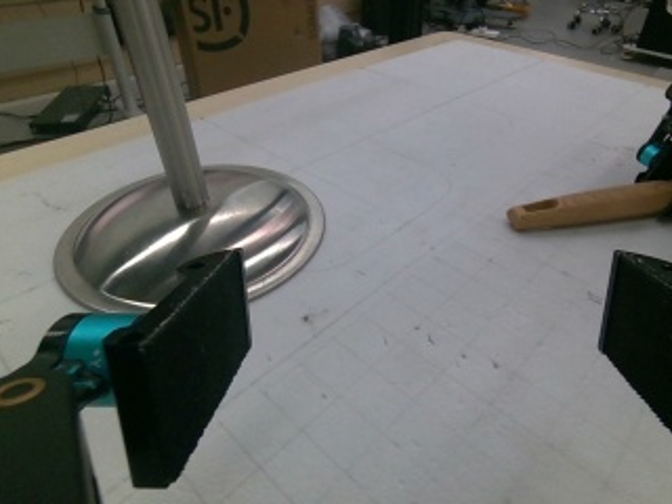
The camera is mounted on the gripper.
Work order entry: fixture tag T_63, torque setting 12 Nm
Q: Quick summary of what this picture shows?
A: A robot gripper's view over a white table with a metal pole stand on the left and a wooden-handled item on the right.
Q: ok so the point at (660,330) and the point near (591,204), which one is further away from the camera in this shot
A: point near (591,204)
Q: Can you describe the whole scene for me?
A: A pale work table with faint grid lines holds a shiny round metal base with an upright pole, and a wooden handle pokes in from the right. Black gripper jaws with a teal part are in the foreground. Behind the table there's a cardboard box, some dark equipment and cables on the floor.
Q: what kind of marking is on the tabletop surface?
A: Faint grid lines and small dark scuffs
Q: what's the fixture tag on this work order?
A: T_63
